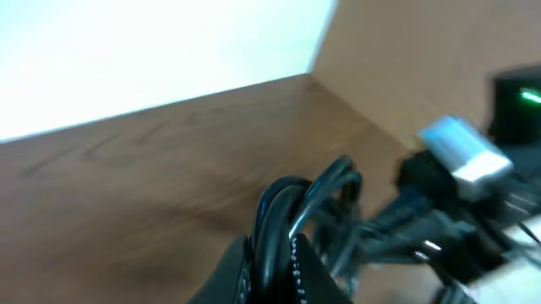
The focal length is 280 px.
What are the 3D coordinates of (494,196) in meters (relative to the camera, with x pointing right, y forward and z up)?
(0.130, 0.158, -0.026)

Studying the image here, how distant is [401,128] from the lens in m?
0.90

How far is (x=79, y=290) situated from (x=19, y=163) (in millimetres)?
283

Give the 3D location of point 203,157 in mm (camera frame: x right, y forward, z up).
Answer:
(-159, 630, -12)

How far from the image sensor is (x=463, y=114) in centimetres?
76.2

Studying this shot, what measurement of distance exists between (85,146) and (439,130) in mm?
630

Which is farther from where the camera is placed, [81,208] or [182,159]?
[182,159]

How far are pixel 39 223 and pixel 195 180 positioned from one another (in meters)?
0.26

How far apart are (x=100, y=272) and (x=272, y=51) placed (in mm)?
724

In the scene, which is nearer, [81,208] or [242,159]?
[81,208]

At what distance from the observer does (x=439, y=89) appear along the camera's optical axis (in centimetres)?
78.6

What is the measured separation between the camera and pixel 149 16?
1.818 feet

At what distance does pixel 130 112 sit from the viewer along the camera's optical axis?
0.67 metres

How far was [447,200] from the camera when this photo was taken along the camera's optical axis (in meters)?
0.20

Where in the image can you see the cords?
(283,221)

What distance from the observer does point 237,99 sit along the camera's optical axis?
82.9cm

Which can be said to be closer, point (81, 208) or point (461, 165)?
point (461, 165)

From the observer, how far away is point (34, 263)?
1.302 feet
